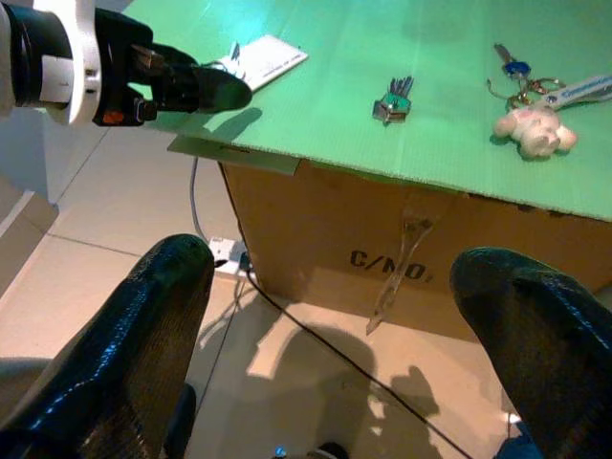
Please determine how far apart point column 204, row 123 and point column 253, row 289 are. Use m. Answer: 0.570 m
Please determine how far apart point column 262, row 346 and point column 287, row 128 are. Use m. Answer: 0.575 m
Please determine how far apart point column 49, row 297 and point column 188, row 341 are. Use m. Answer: 0.943 m
